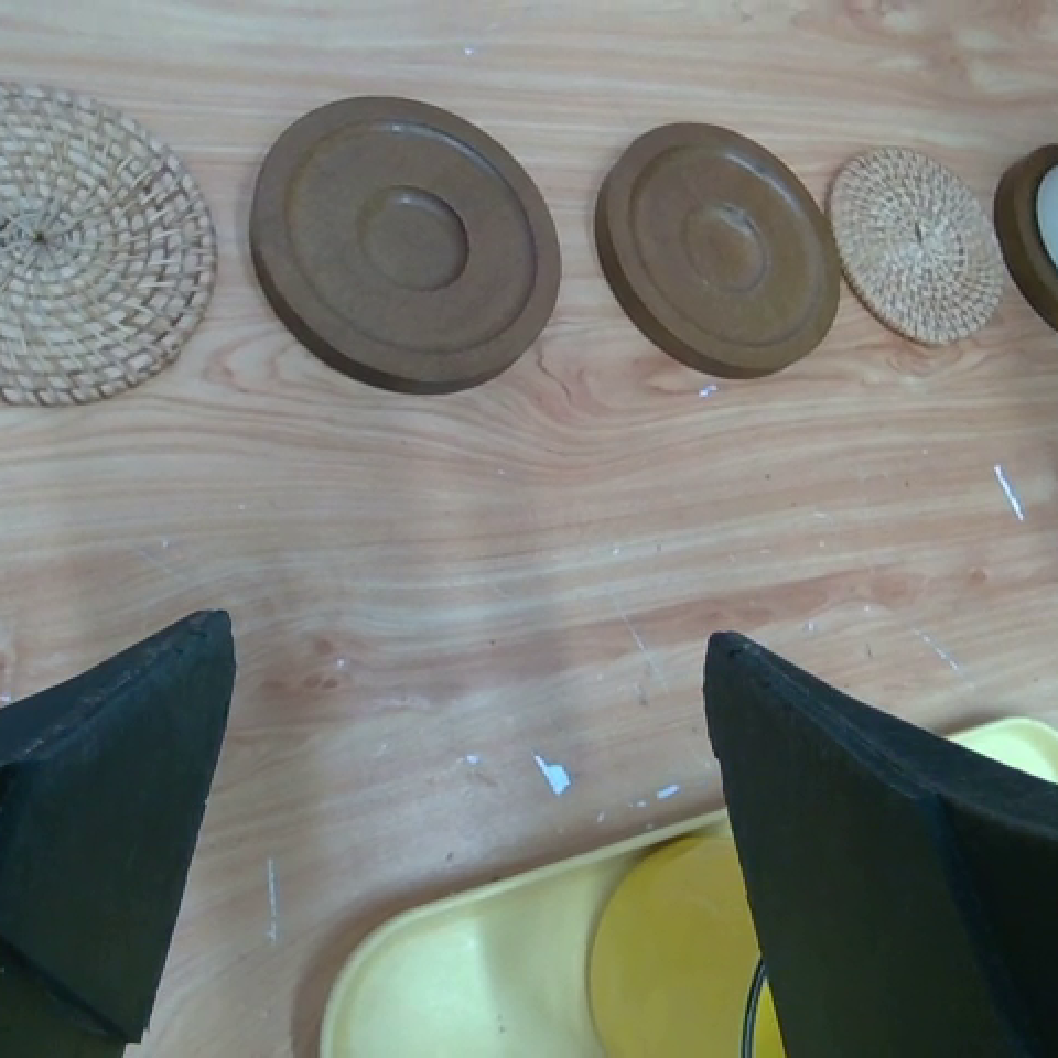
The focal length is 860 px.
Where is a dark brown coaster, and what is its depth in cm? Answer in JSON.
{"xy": [404, 243], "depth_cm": 29.7}
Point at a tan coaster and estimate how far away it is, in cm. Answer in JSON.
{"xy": [18, 243], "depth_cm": 25.7}
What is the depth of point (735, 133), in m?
0.359
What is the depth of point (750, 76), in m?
0.386
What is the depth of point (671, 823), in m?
0.287
